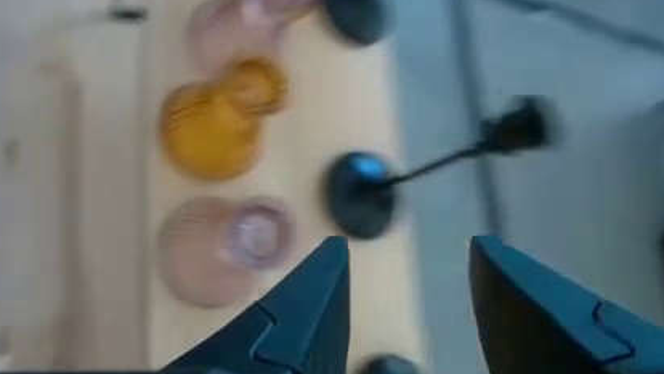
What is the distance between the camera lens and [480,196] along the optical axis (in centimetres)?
182.9

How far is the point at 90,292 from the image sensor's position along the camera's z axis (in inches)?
17.16

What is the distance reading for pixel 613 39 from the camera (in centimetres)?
250.3

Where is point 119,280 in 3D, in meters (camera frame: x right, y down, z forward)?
(-0.175, 0.077, 0.448)

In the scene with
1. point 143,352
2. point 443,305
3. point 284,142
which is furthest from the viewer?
point 443,305

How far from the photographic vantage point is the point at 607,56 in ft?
7.97

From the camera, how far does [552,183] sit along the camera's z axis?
202.9 centimetres

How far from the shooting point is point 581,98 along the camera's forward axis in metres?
2.25

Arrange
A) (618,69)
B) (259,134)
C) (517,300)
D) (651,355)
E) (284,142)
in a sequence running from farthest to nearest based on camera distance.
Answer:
(618,69) → (284,142) → (259,134) → (517,300) → (651,355)

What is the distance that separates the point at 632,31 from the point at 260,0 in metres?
2.89

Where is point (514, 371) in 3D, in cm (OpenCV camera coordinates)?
(3.0, 3.0, 8.3)

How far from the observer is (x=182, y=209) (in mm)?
337

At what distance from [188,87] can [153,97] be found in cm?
2.4

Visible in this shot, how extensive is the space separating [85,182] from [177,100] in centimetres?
16.3

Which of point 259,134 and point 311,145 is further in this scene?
point 311,145

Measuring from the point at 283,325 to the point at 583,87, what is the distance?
253.0cm

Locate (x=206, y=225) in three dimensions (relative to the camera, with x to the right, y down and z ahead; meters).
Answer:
(-0.079, 0.024, 0.340)

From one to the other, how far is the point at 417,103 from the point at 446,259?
1.769 feet

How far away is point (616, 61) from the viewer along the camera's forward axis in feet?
8.09

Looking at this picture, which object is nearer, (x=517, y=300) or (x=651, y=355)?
(x=651, y=355)

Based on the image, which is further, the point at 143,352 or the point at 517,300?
the point at 143,352

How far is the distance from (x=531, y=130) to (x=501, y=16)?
204.7 cm

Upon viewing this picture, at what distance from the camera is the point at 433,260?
1.66m
